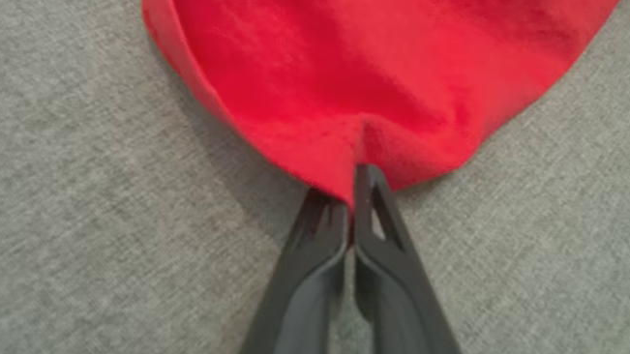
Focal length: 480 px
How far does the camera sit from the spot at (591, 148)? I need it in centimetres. 13.5 centimetres
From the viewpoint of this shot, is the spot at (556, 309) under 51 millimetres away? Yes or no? no
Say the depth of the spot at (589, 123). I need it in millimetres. 139 millimetres
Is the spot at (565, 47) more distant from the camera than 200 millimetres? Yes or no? no
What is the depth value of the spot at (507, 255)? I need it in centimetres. 11.0 centimetres
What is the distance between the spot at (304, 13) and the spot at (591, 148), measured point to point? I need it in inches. 3.6 inches
